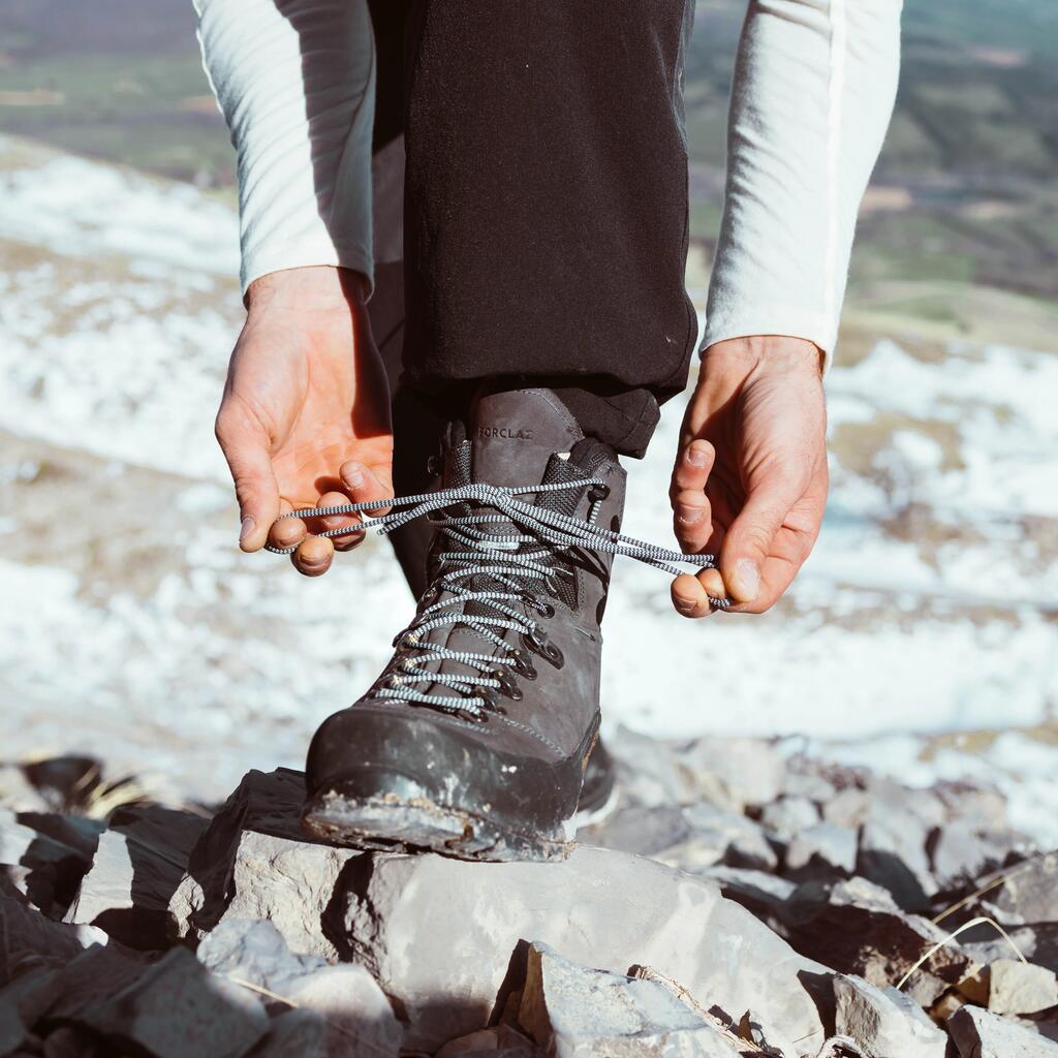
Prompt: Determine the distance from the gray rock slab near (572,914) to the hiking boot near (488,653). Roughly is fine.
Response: My estimate is 116 mm.

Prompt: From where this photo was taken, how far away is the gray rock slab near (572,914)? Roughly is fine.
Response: Close to 775 mm.

